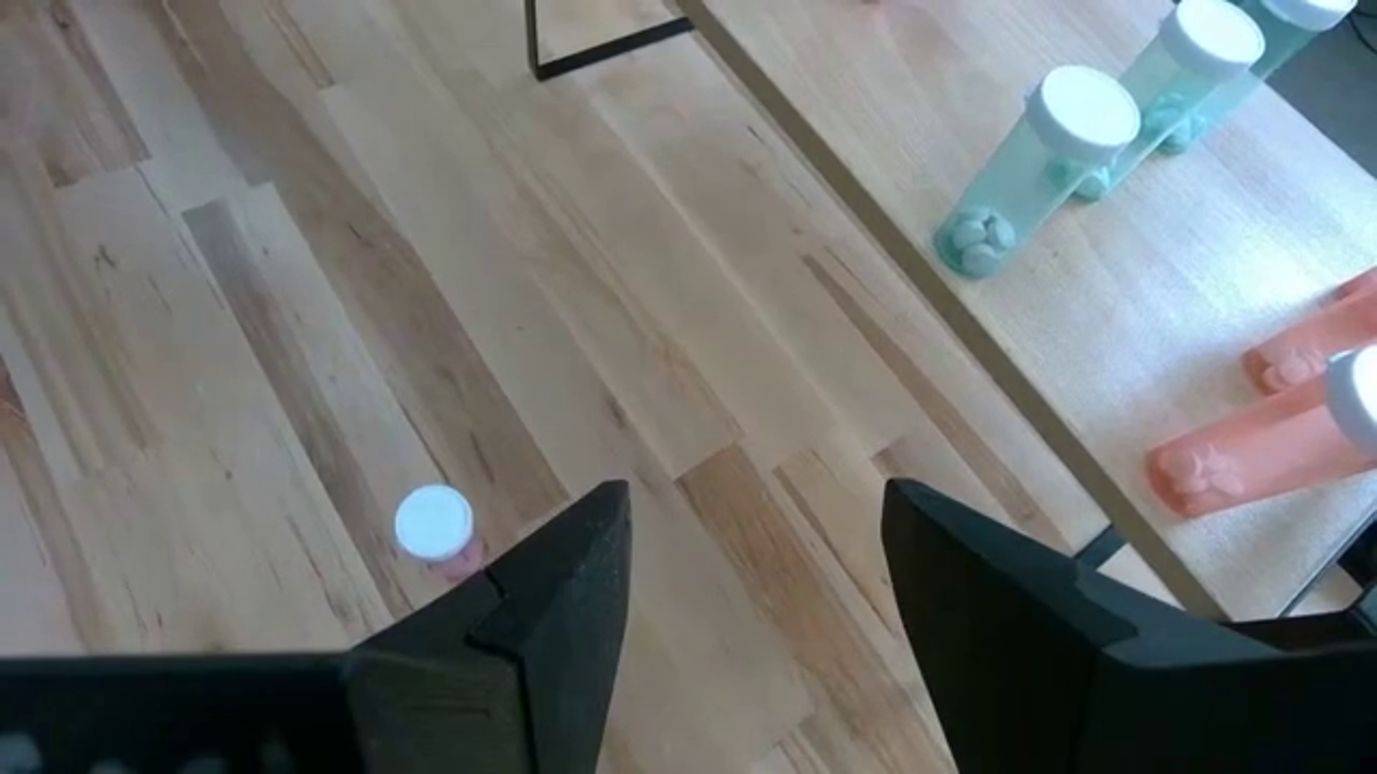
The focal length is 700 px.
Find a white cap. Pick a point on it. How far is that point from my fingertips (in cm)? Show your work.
Where the fingertips would meet: at (771, 506), depth ≈ 10.9 cm
White cap: at (1083, 110), depth ≈ 16.6 cm
Forward = object depth - fingertip depth = 16.6 - 10.9 = 5.7 cm
Right of the fingertips ≈ 8.0 cm
Down from the fingertips ≈ -8.5 cm
Straight-line distance = √(forward² + right² + down²) = √(5.7² + 8.0² + (-8.5)²) = 13.0 cm
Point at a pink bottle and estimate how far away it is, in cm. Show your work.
Position in the image: (1298, 441)
Edge pixels: (1257, 402), (1299, 486)
Apparent size = √((1299 - 1257)² + (486 - 402)²) = 94 px
Actual size ≈ 2.2 cm
Depth = focal length × actual size / apparent size = 700 × 2.2 / 94 = 16.4 cm
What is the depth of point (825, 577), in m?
0.326
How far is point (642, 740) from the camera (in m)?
0.286
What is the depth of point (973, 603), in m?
0.078
